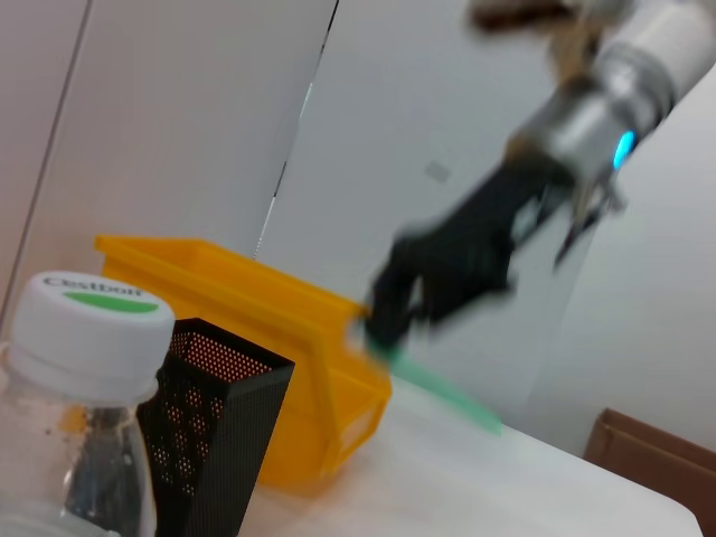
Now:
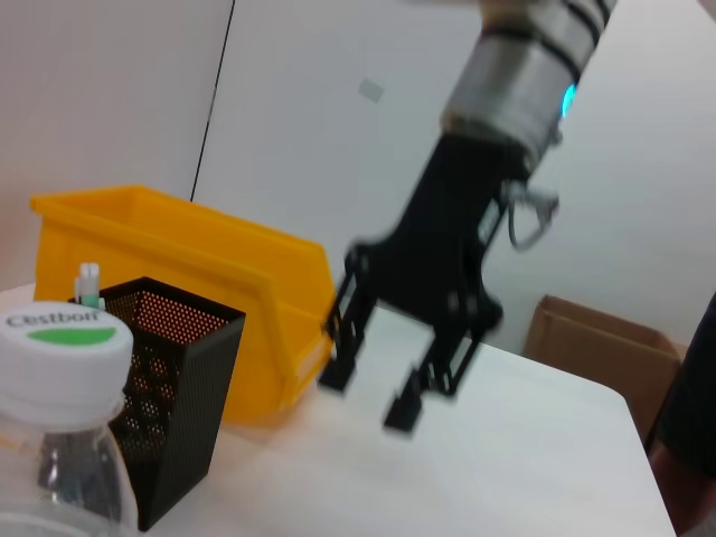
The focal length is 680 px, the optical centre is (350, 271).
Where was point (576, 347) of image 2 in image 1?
[637, 466]
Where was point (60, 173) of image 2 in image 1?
[129, 223]
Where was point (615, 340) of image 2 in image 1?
[680, 463]
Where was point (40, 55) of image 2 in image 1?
[125, 107]
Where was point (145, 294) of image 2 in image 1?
[196, 336]
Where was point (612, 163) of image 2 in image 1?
[681, 276]
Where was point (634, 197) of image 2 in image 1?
[704, 312]
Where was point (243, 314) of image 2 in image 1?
[291, 364]
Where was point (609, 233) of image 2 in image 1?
[676, 347]
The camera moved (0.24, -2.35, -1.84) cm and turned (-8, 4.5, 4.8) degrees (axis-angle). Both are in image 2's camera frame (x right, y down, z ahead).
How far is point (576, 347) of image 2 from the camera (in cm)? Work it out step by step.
Match in image 1: (637, 466)
Lens distortion: small
With the camera's turn undone = (637, 466) rotated by (8, -4.5, -4.8) degrees = (580, 342)
Disparity in y = 342 - 347 = -5 px, too small to triangulate
Estimated depth: about 242.3 cm
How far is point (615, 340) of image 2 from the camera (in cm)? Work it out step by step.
Match in image 1: (680, 463)
Lens distortion: small
With the camera's turn undone = (680, 463) rotated by (8, -4.5, -4.8) degrees = (619, 335)
Disparity in y = 335 - 340 = -5 px, too small to triangulate
Estimated depth: about 239.2 cm
